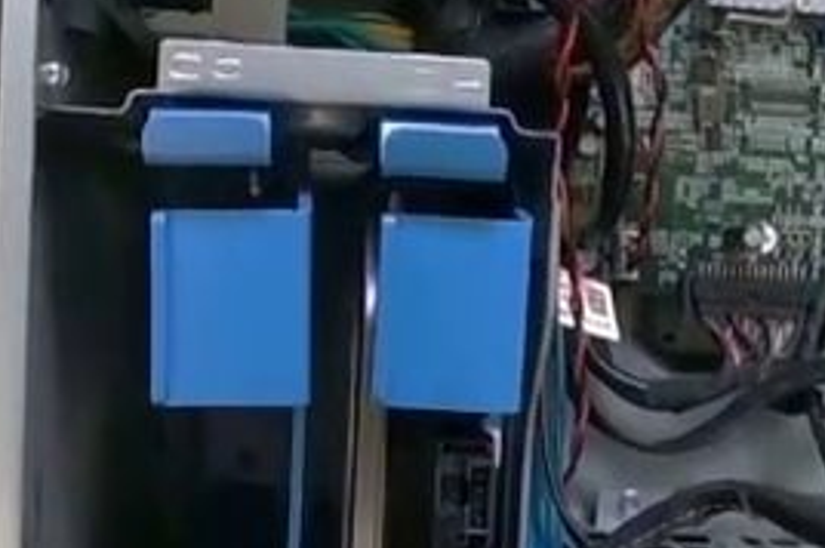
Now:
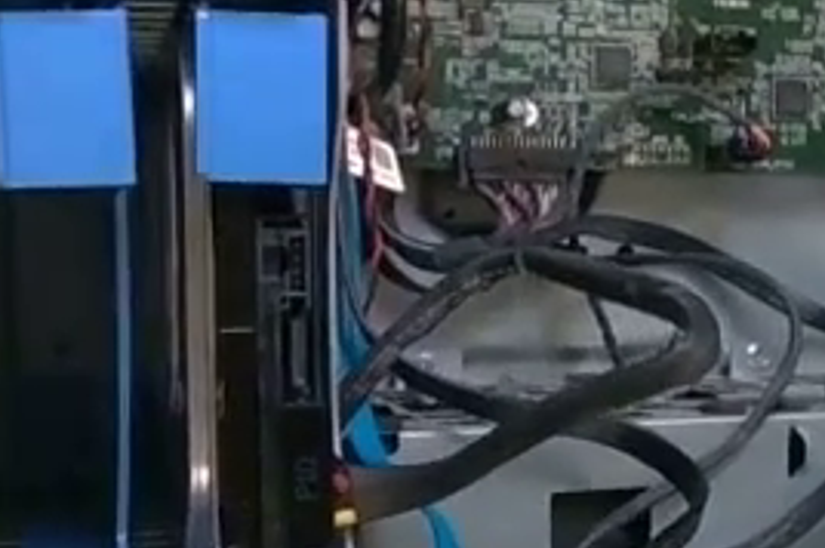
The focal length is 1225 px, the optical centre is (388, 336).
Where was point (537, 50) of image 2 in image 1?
[781, 168]
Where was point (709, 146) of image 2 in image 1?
out of view
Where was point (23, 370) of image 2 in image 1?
[204, 485]
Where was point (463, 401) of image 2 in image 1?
out of view
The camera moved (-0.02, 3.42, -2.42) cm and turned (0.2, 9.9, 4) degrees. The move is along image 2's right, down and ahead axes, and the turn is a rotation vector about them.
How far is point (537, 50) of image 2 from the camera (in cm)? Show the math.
In image 1: (781, 168)
Lens distortion: small
Corrected for the turn = (781, 168) rotated by (-0.2, -9.9, -4) degrees = (546, 160)
Parallax in y = 160 - 50 = 110 px
Pixels from centre = 160 - 336 = -176 px
Depth = (focal length · move down - pixels from centre · move ahead) / parallax = (1225 · 3.42 - (-176) · (-2.42)) / 110 = (4189.5 - 425.92) / 110 = 3763.58 / 110 = 34.2 cm
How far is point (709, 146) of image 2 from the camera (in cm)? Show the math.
In image 1: out of view, so can't triangulate
Depth ≈ 35.6 cm
